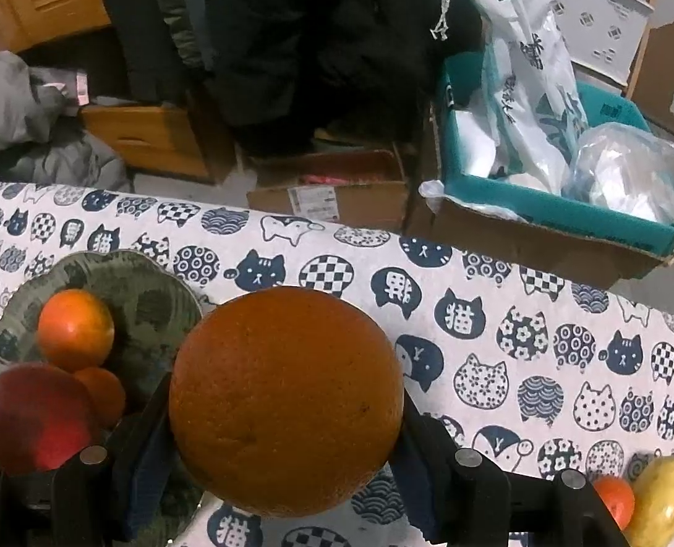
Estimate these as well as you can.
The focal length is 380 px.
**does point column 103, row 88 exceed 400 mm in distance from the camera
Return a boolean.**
true

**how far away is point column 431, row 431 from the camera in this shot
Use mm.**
85 mm

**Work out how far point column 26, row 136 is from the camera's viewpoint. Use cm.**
53.0 cm

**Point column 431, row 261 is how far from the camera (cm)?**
26.8 cm

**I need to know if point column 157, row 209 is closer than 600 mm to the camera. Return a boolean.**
true

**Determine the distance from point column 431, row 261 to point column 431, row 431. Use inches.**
7.6 in

